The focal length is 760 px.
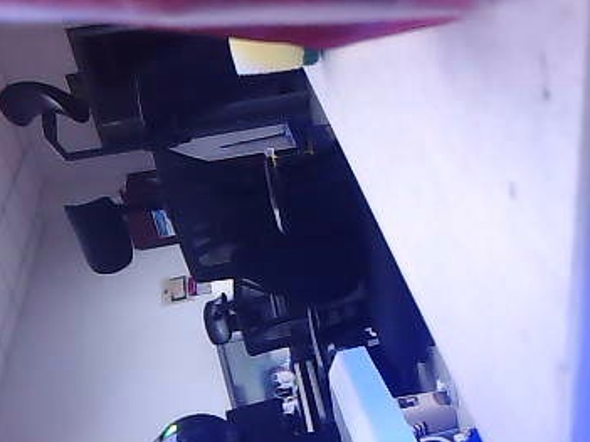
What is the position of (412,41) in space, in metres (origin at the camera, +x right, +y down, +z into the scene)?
(0.022, -0.034, 0.146)

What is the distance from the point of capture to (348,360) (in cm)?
53.1

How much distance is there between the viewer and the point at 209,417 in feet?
1.830

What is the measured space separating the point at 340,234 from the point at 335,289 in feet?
0.649

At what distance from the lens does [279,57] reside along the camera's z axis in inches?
10.84

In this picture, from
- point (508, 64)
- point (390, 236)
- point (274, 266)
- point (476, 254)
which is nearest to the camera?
point (508, 64)

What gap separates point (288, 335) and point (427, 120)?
332.7 centimetres

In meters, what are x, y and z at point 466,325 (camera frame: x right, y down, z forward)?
(0.033, 0.020, 0.144)

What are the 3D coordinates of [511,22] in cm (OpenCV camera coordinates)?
(2.7, -2.4, 9.5)

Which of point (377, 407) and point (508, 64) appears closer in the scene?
point (508, 64)

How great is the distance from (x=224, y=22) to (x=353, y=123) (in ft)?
0.526

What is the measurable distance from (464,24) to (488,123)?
1.5 centimetres

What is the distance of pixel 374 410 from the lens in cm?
44.1

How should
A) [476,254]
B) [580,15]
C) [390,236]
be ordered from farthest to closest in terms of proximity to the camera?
[390,236], [476,254], [580,15]

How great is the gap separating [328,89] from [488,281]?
173 millimetres

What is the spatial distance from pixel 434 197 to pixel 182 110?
157.7cm

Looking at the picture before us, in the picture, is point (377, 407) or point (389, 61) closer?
point (389, 61)

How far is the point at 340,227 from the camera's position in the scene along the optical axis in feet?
7.160

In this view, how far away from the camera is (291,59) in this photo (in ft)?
0.917

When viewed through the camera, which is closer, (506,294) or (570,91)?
(570,91)

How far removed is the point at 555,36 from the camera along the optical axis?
0.270ft

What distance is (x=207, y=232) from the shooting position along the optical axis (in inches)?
90.84

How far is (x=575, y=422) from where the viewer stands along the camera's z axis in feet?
0.321
